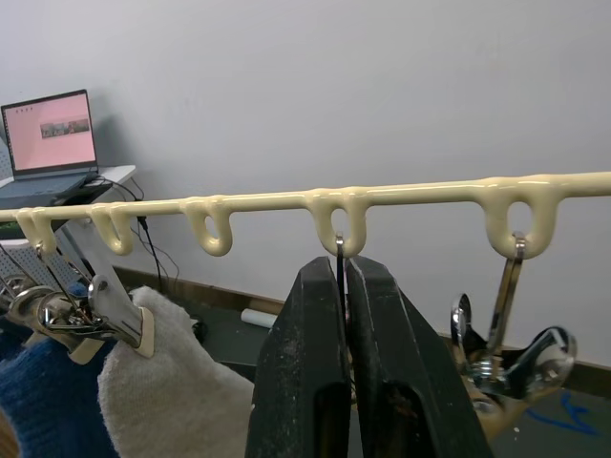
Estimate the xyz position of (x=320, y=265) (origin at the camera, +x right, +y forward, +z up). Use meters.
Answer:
(0.004, 0.090, -0.009)

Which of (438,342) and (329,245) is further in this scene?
(329,245)

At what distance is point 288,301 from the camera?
0.270ft

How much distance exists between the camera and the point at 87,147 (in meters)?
1.008

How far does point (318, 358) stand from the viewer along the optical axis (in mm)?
62

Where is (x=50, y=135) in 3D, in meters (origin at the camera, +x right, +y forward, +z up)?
(-0.726, 1.047, 0.262)

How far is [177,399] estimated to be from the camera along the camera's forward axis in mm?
144

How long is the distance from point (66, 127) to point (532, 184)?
1211 mm

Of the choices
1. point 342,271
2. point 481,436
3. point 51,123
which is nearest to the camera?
point 481,436

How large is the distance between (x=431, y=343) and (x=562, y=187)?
5.2 centimetres

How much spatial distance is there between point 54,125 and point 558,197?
4.104 feet

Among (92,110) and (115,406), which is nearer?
(115,406)

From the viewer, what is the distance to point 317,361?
61 mm

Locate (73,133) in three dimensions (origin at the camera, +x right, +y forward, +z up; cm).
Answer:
(-64.1, 101.8, 26.0)

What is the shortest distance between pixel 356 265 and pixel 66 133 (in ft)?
3.898

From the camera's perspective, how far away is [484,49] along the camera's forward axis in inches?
25.49

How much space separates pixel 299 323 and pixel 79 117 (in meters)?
1.163

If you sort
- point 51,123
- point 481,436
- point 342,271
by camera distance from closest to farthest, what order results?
point 481,436 → point 342,271 → point 51,123

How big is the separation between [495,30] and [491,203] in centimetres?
68.9

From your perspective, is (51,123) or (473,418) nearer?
(473,418)

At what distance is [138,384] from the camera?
0.131 metres

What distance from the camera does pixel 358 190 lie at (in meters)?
0.099

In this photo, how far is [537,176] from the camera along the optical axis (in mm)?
88
